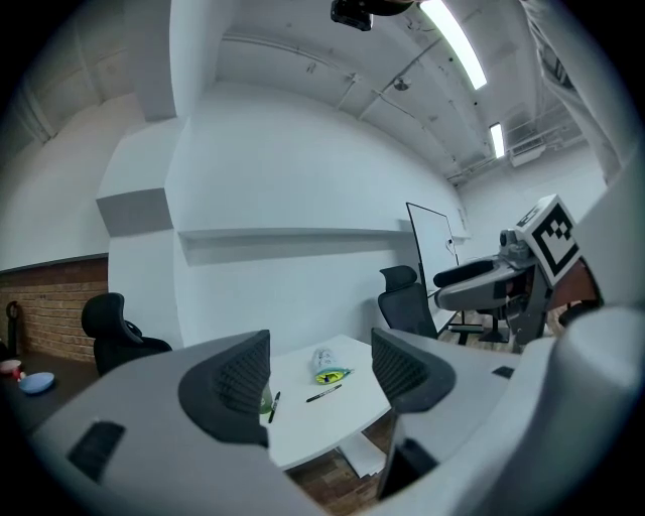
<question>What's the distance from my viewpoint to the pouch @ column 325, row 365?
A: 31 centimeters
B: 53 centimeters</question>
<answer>B</answer>
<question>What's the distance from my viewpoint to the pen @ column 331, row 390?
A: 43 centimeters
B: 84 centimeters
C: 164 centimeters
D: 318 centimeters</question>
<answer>A</answer>
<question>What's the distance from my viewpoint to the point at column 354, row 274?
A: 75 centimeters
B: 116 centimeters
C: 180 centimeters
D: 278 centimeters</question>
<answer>B</answer>
